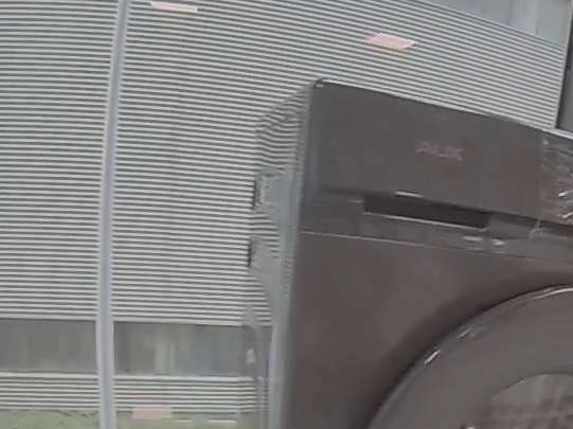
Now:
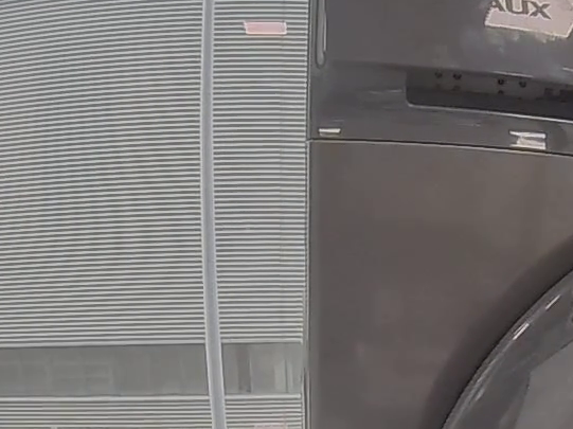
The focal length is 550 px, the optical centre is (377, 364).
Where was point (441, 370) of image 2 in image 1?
[367, 388]
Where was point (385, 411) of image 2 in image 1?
[328, 415]
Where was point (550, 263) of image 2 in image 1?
[444, 321]
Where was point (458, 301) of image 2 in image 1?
[382, 344]
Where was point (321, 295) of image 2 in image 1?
[292, 336]
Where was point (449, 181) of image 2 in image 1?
[383, 266]
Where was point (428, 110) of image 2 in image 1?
[374, 219]
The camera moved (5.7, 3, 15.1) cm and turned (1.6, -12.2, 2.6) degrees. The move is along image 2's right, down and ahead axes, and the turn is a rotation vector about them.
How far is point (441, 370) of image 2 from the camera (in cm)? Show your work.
Same point in image 1: (367, 388)
Lens distortion: small
With the camera's turn undone = (367, 388) rotated by (-1.6, 12.2, -2.6) degrees = (487, 402)
Shift in x = 487 − 441 = 46 px
Pixels from centre = 487 − 377 = 110 px
Depth = (focal length × move right − pixels from centre × move ahead) / shift = (550 × 5.7 − 110 × 15.1) / 46 = (3135 − 1661) / 46 = 1474 / 46 = 32.0 cm
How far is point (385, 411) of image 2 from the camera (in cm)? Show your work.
Same point in image 1: (328, 415)
Lens distortion: small
With the camera's turn undone = (328, 415) rotated by (-1.6, 12.2, -2.6) degrees = (448, 430)
Shift in x = 448 − 385 = 63 px
Pixels from centre = 448 − 377 = 71 px
Depth = (focal length × move right − pixels from centre × move ahead) / shift = (550 × 5.7 − 71 × 15.1) / 63 = (3135 − 1072.1) / 63 = 2062.9 / 63 = 32.7 cm
